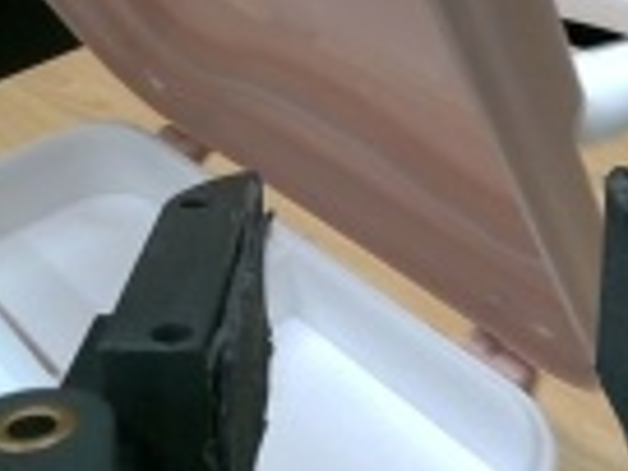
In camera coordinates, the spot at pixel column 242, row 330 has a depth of 84 millimeters.
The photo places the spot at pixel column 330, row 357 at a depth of 286 millimeters.
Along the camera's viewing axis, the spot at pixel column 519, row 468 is 232 millimeters out.
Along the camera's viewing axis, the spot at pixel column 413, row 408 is 266 millimeters out.
